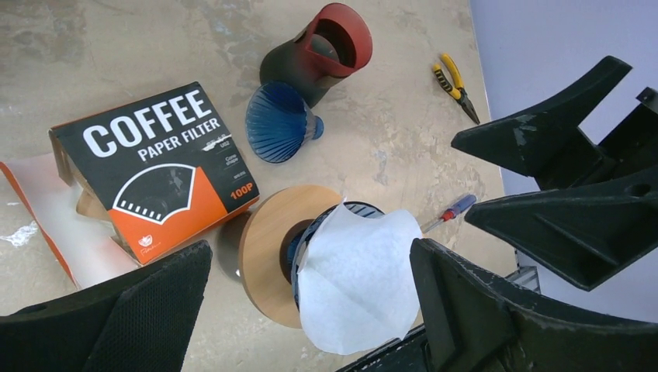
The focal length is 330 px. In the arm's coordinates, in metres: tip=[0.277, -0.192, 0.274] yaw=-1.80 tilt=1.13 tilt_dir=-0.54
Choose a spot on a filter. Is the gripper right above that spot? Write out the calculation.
Filter: at (361, 272)
Spot straight below the gripper: (193, 249)
Gap right in the picture ≈ 0.050 m
Gap up in the picture ≈ -0.015 m
Picture right, in the arm's axes = (cos(yaw), sin(yaw)) = (cos(-1.80), sin(-1.80)) = (-0.227, -0.974)
Picture up, in the arm's axes = (-sin(yaw), cos(yaw)) = (0.974, -0.227)
Move = gap right · picture right + gap up · picture up = 0.050 · (-0.227, -0.974) + (-0.015) · (0.974, -0.227) = (-0.026, -0.045) m
Goal = tip + move = (0.277, -0.192) + (-0.026, -0.045) = (0.251, -0.237) m
Length of the move = √((-0.026)² + (-0.045)²) = 0.052 m
Lined up (within 0.02 m)? 0.052 ≥ 0.02, so no
